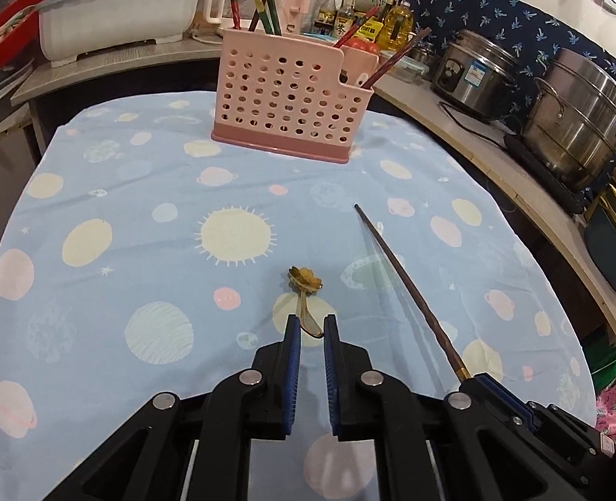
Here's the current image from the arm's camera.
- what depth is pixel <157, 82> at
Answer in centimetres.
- 47.8 cm
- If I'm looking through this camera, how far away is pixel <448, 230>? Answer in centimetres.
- 32.2 cm
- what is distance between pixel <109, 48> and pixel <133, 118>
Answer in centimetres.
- 36.8 cm
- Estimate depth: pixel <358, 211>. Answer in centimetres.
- 30.0 cm
